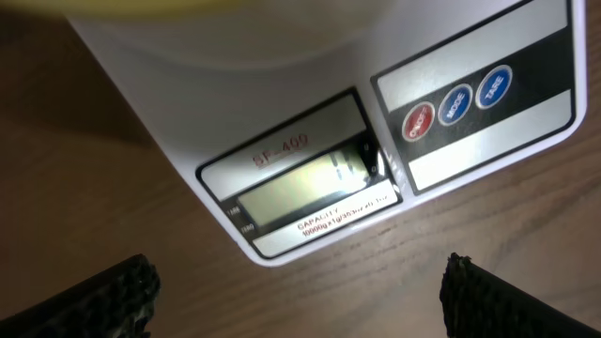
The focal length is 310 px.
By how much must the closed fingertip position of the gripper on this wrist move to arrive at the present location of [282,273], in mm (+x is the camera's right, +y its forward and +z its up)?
(-10, 68, -22)

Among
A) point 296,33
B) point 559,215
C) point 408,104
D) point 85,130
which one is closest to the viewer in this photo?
point 296,33

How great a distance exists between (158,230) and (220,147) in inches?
2.71

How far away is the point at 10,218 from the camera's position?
149mm

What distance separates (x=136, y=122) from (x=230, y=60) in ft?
0.210

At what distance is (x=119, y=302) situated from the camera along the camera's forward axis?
81 millimetres

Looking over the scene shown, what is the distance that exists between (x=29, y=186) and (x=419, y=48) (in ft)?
0.591

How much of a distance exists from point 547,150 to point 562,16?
64 mm

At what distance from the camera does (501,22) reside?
0.100 metres

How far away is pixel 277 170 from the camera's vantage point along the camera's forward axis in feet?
0.392

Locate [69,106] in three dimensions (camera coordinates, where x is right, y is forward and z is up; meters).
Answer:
(-0.099, 0.129, 0.027)

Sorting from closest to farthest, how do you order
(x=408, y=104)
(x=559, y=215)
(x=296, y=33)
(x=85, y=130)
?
(x=296, y=33)
(x=408, y=104)
(x=85, y=130)
(x=559, y=215)

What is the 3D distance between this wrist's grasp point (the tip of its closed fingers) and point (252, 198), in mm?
42

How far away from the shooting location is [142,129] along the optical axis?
0.133m

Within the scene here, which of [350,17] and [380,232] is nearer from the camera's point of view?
[350,17]

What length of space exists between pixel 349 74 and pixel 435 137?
0.140 ft

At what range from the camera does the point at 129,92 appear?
0.342ft

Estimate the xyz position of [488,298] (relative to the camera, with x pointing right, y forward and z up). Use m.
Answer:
(0.047, 0.076, -0.032)

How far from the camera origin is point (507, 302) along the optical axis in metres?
0.070

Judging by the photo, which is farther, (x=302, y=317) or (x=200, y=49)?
(x=302, y=317)

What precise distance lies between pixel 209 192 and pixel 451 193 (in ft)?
0.368

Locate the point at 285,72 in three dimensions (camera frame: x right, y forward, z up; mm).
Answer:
(-6, 103, 33)

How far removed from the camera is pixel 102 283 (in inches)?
3.10

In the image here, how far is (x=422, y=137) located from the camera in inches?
4.63

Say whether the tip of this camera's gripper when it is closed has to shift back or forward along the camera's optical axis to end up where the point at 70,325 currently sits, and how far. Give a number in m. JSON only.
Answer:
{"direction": "back", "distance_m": 0.030}

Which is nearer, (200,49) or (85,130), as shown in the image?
(200,49)

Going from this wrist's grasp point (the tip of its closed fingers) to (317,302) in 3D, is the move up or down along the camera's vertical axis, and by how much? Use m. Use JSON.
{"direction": "down", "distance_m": 0.041}
